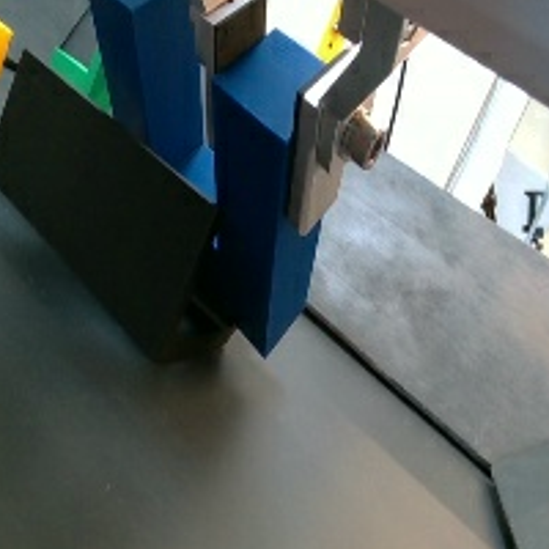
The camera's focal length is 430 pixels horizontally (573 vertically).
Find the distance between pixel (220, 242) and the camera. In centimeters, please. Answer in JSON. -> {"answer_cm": 16.9}
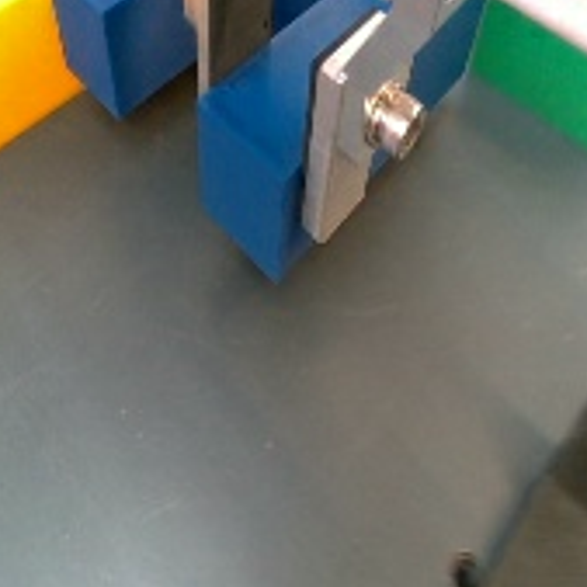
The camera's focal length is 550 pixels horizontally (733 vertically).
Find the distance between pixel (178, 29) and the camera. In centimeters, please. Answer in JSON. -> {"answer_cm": 18.8}
